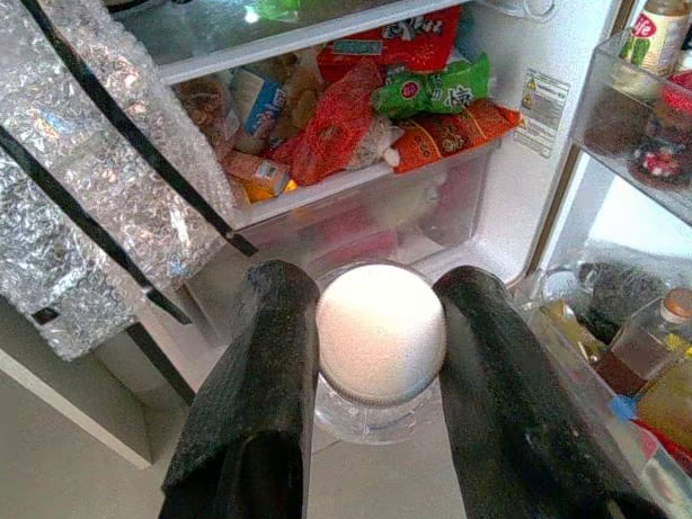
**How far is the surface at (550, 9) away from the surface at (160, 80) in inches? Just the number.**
16.7

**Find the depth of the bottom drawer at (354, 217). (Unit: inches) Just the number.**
25.4

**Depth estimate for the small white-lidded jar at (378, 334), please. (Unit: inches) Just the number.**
3.6

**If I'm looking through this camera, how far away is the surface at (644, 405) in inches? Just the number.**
19.9

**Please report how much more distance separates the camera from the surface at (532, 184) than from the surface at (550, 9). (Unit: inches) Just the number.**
5.5

